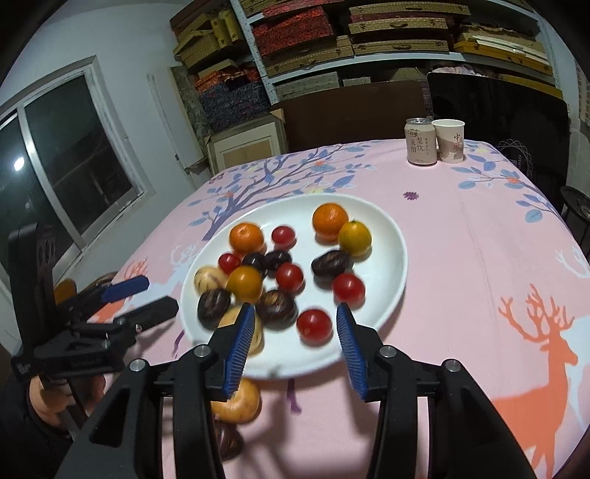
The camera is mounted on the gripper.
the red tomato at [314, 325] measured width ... 3 centimetres
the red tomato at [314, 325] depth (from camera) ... 17 centimetres
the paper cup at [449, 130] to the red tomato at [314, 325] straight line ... 43 centimetres
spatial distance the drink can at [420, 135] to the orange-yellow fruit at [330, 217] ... 28 centimetres
